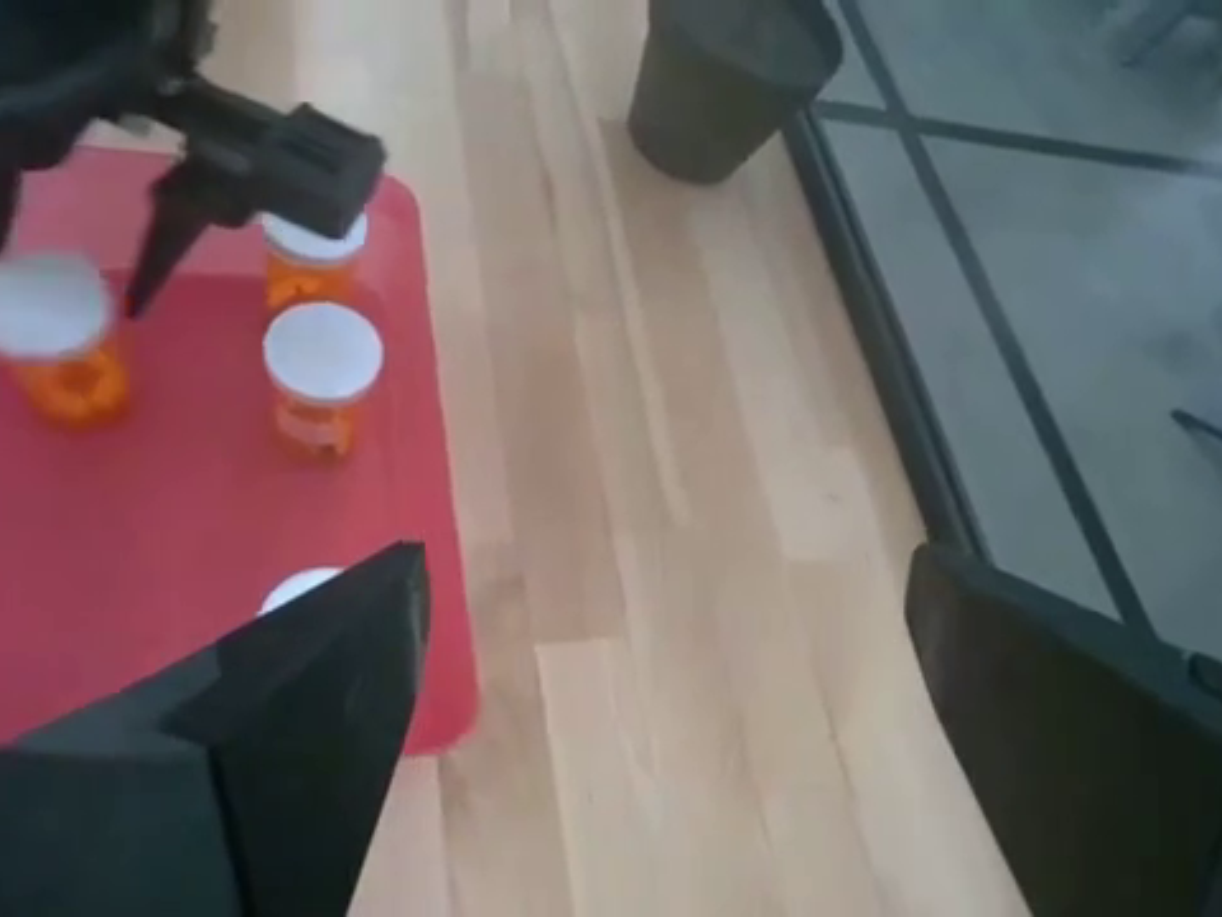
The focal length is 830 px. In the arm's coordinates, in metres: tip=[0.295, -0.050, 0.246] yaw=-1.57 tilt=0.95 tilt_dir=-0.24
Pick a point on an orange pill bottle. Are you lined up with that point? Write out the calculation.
Orange pill bottle: pixel (42, 319)
Spot straight below the gripper: (407, 833)
Gap right in the picture ~ -0.158 m
Gap up in the picture ~ 0.153 m
Picture right, in the arm's axes = (cos(yaw), sin(yaw)) = (cos(-1.57), sin(-1.57)) = (0.001, -1.000)
Picture up, in the arm's axes = (-sin(yaw), cos(yaw)) = (1.000, 0.001)
Move = gap right * picture right + gap up * picture up = -0.158 * (0.001, -1.000) + 0.153 * (1.000, 0.001) = (0.153, 0.158) m
New position = tip + move = (0.295, -0.050) + (0.153, 0.158) = (0.448, 0.108) m
Length of the move = sqrt(0.153**2 + 0.158**2) = 0.220 m
Lined up (within 0.02 m)? 0.220 >= 0.02, so no
